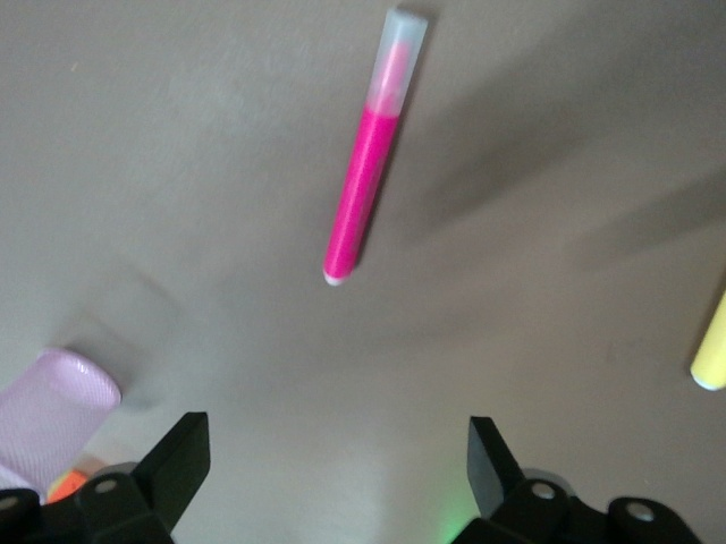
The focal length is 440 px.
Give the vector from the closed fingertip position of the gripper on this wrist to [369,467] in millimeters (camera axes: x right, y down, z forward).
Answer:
(13, 103, 215)

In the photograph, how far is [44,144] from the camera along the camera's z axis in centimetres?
24.7

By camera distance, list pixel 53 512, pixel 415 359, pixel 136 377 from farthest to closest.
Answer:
pixel 136 377 → pixel 415 359 → pixel 53 512

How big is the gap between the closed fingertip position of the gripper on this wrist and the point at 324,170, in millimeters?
125

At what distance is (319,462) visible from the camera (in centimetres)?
39.5

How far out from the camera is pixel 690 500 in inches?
11.75

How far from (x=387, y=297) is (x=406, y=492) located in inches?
8.94

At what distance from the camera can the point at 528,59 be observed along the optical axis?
16.5cm

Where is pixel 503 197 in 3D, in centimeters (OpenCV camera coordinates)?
(6.3, -3.6, 20.0)

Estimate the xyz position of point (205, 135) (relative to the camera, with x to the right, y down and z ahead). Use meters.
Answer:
(-0.080, -0.071, 0.219)

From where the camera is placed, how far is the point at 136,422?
17.31 inches

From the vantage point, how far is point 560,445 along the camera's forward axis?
29.8cm

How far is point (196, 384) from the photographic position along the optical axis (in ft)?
1.199

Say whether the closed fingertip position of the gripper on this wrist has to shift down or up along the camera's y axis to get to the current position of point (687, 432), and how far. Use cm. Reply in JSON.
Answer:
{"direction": "down", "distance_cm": 3.1}

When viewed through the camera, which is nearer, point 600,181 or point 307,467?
point 600,181

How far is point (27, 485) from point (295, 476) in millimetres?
212

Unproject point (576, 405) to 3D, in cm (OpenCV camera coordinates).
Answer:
(13.0, 8.0, 27.0)

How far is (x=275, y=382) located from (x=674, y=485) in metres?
0.286

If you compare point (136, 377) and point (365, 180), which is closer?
point (365, 180)

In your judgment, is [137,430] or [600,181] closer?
[600,181]

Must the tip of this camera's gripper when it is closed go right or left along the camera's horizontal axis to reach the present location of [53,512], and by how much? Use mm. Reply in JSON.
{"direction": "left", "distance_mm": 63}

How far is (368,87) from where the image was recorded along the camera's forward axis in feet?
0.610

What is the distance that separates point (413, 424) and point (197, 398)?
0.188 metres

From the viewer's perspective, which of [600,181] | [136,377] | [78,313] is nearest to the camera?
[600,181]

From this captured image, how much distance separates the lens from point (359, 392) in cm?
31.7

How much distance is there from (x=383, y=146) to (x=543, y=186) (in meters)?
0.072

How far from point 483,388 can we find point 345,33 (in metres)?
0.217
